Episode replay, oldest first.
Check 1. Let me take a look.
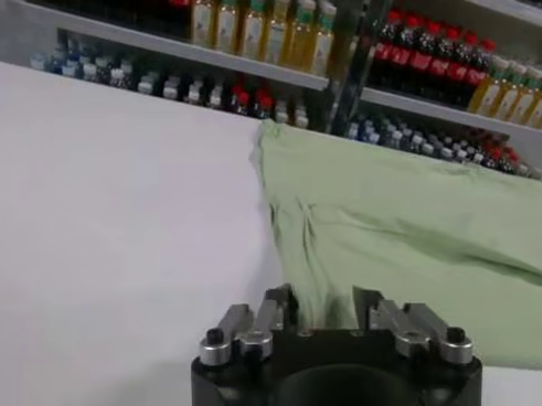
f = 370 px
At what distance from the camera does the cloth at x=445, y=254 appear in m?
Approximately 0.31 m.
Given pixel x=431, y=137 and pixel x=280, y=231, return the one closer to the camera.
Pixel x=280, y=231.
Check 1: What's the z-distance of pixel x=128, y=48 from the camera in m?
Approximately 1.30 m.
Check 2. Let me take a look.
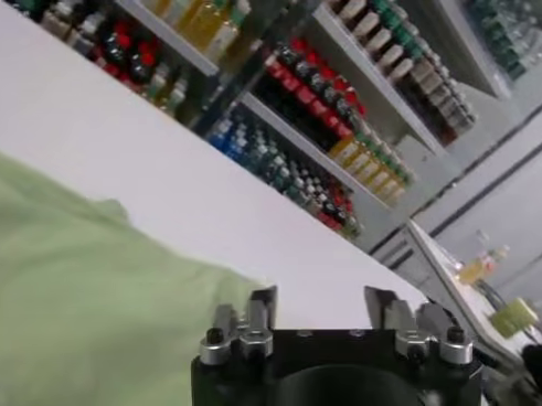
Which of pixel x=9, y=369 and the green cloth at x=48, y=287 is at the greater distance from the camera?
The green cloth at x=48, y=287.
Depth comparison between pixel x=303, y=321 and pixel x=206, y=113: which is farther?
Pixel x=206, y=113.
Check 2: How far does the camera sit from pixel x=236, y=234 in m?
Approximately 0.44 m.
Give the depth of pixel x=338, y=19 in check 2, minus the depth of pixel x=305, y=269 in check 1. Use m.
0.93 m.
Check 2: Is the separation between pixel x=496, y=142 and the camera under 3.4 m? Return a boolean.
True
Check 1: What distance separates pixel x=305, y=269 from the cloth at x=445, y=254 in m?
Approximately 0.14 m.
